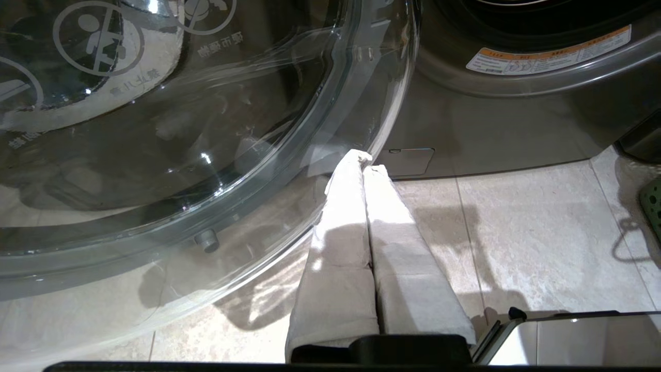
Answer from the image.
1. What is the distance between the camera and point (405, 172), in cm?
approximately 76.0 centimeters
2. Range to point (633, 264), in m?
approximately 0.696 meters
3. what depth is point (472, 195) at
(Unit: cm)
approximately 78.6 centimeters
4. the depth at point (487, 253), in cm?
approximately 72.1 centimeters
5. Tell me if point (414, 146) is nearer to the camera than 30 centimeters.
nope
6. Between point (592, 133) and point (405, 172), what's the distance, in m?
approximately 0.392 meters
